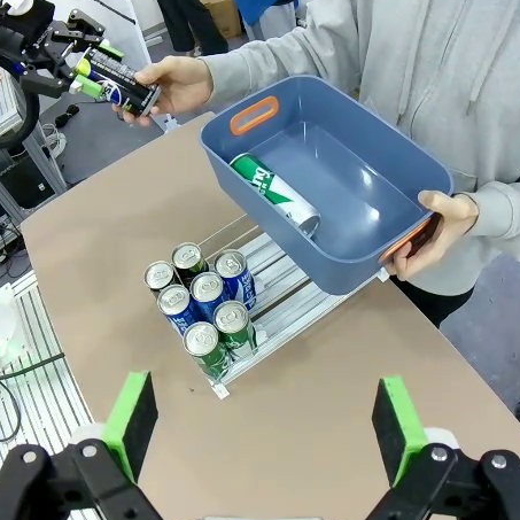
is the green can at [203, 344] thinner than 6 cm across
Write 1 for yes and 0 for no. 1
